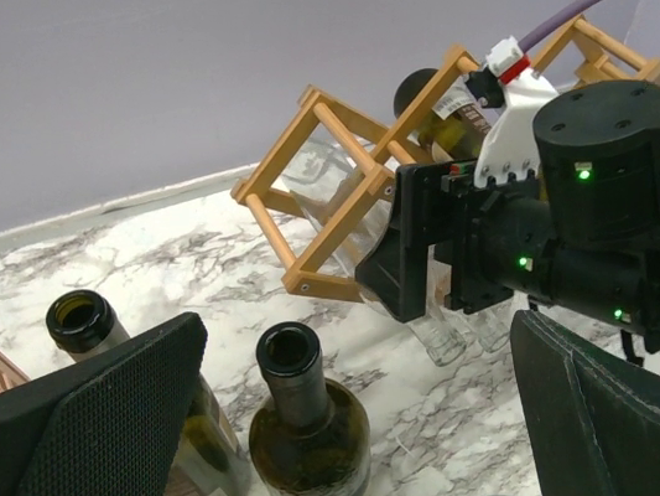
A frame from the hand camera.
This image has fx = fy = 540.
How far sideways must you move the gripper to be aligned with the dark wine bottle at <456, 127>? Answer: Right 83 mm.
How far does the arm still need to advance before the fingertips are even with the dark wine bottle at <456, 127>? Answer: 354 mm.
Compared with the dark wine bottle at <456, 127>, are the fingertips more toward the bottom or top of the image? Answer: Bottom.
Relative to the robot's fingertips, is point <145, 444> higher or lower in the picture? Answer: Lower.
